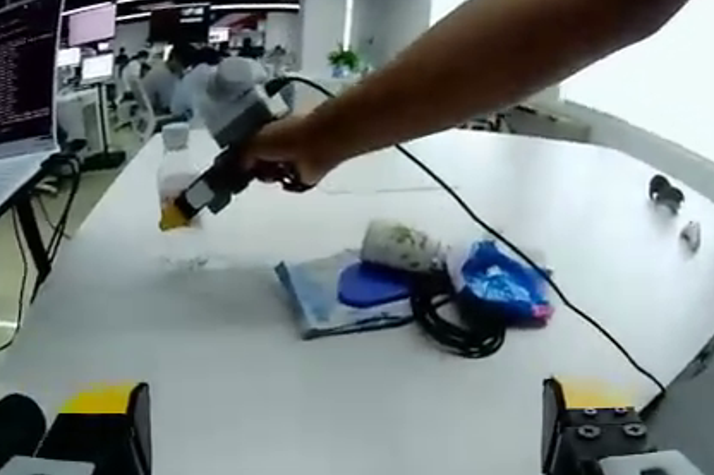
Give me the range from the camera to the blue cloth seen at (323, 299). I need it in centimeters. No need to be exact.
38 cm, roughly.
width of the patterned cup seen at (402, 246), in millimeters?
51 mm, roughly.
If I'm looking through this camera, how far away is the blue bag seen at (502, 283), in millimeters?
The blue bag seen at (502, 283) sits about 377 mm away.
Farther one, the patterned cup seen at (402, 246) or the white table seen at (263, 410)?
The patterned cup, it's more distant.
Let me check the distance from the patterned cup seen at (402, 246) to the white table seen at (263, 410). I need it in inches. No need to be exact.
It's about 9 in.
